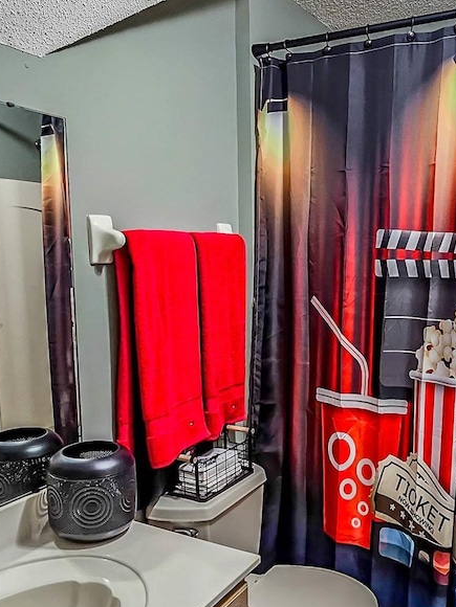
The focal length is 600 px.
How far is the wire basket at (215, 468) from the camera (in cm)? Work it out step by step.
Opposite edges: (166, 494), (251, 441)
Real size: about 31.6 cm
Size in pixels = sqrt((251 - 166)^2 + (494 - 441)^2) = 100 px
Distance = focal length * real size / size in pixels = 600 * 31.6 / 100 = 189.6 cm
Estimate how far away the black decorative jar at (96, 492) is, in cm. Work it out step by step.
Opposite edges: (92, 440), (92, 544)
Real size: about 24.1 cm
Size in pixels = 544 - 440 = 104 px
Distance = focal length * real size / size in pixels = 600 * 24.1 / 104 = 139.0 cm
